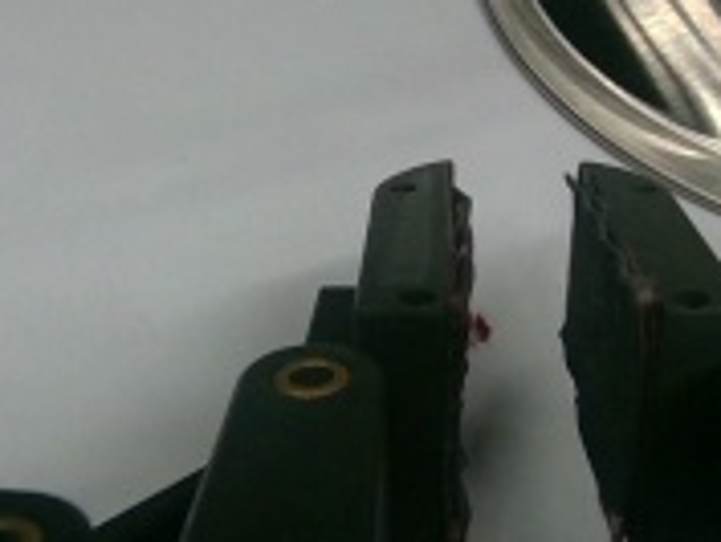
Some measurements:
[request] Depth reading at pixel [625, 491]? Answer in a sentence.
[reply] Pixel [625, 491] lies at roughly 7.7 cm from the camera.
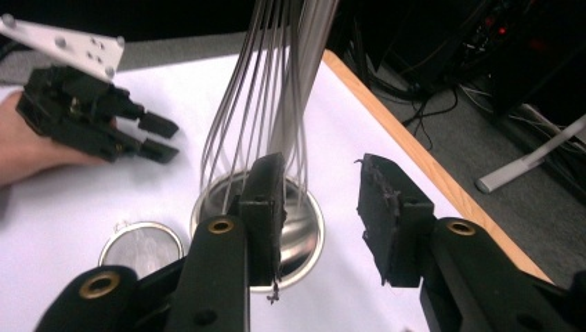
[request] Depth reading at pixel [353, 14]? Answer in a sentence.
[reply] Pixel [353, 14] lies at roughly 143.5 cm from the camera.
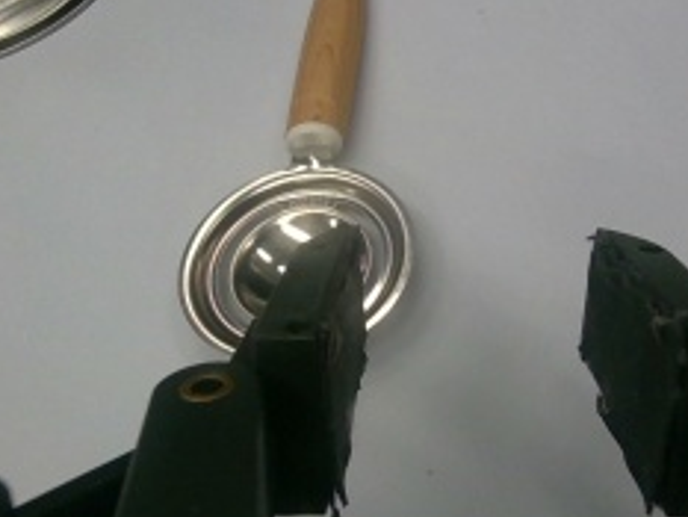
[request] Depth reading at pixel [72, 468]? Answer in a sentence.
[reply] Pixel [72, 468] lies at roughly 19.0 cm from the camera.
